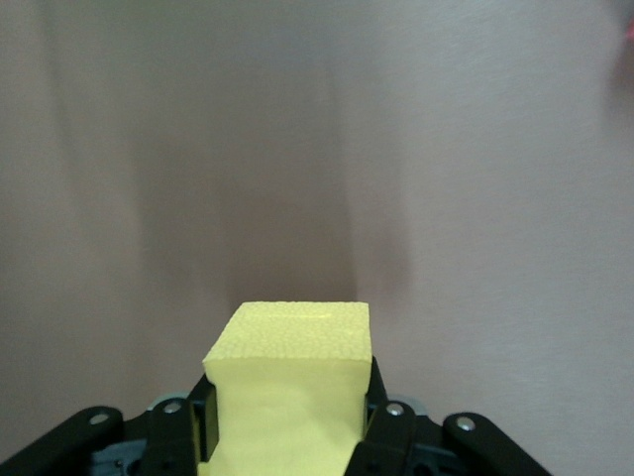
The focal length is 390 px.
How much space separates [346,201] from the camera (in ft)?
0.648

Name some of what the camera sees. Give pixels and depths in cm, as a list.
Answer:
- yellow block (292, 381): 12.5 cm

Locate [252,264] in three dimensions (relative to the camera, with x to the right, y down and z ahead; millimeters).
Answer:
(-37, 12, 209)

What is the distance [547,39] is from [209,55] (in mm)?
168

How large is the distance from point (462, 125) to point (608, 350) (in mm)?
126

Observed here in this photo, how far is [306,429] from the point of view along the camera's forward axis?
12.7cm

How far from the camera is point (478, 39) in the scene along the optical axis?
18.1cm

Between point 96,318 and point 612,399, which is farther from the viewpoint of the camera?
point 96,318

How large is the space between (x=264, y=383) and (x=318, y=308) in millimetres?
45

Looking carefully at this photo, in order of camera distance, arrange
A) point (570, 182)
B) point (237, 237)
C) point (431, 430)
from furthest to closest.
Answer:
1. point (237, 237)
2. point (570, 182)
3. point (431, 430)

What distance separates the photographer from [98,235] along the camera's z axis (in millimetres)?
227

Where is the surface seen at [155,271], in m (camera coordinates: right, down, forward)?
(-0.095, 0.017, 0.221)

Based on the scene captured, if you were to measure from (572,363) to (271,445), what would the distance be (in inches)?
5.73

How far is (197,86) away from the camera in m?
0.210

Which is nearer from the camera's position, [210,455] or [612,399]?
[210,455]

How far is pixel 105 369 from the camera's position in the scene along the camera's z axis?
23.1 cm

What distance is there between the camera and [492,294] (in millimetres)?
186

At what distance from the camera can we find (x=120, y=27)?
21.8 centimetres
